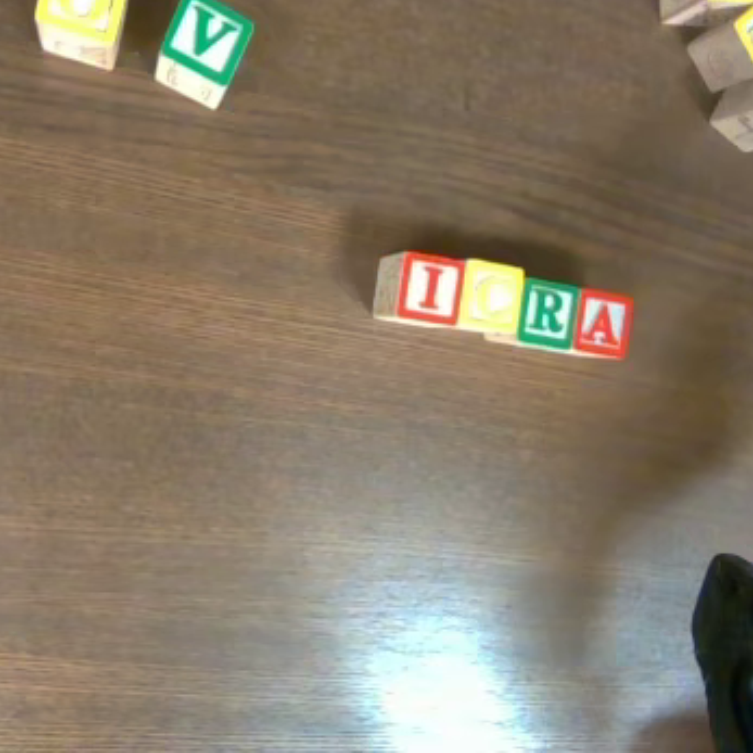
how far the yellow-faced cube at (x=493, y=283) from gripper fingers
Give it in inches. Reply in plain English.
Right now, the yellow-faced cube at (x=493, y=283) is 9.9 inches from the gripper tips.
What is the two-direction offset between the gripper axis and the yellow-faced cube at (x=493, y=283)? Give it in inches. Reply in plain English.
To line the gripper up with the yellow-faced cube at (x=493, y=283) in its own frame, it should move 3.4 inches right and 1.4 inches down.
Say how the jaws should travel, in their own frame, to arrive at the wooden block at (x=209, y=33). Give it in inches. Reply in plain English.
The arm brings its fingertips to the wooden block at (x=209, y=33) by translating the gripper 1.5 inches left, 2.6 inches up and 9.4 inches forward.
